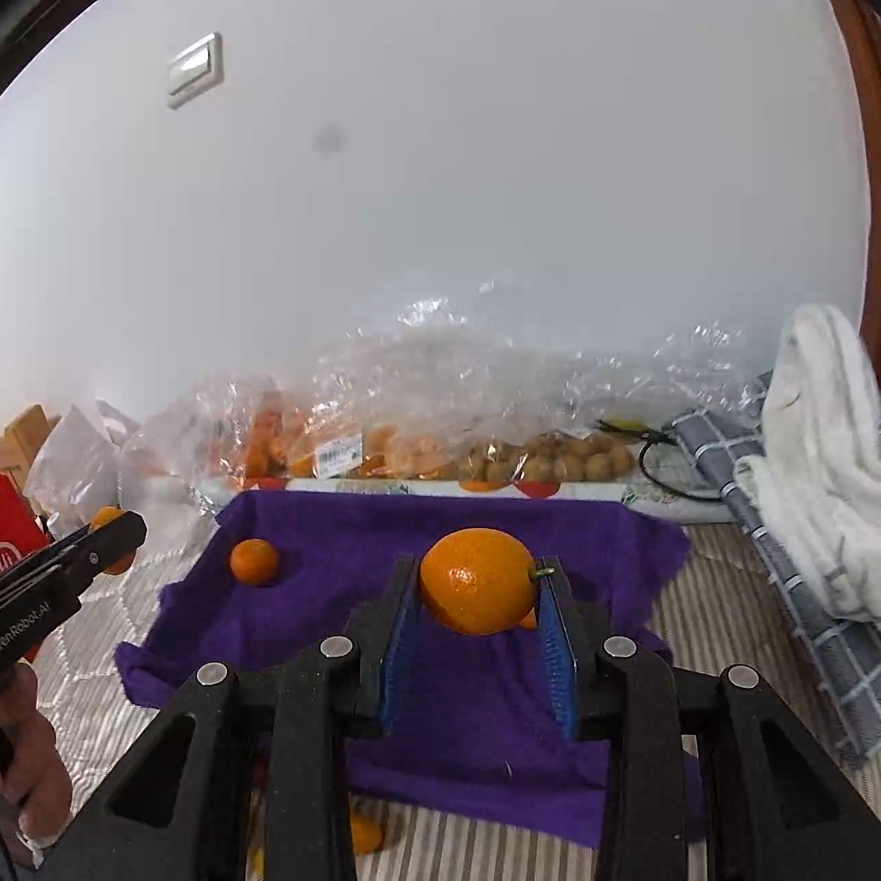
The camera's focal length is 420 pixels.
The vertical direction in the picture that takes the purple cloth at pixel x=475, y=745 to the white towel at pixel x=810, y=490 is up.
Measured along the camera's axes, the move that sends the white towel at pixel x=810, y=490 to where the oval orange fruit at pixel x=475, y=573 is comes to 21.9 cm to the left, 0.9 cm down and 10.5 cm back.
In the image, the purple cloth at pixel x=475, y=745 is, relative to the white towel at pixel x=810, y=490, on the left.
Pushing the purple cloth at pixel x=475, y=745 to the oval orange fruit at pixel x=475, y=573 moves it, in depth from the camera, closer
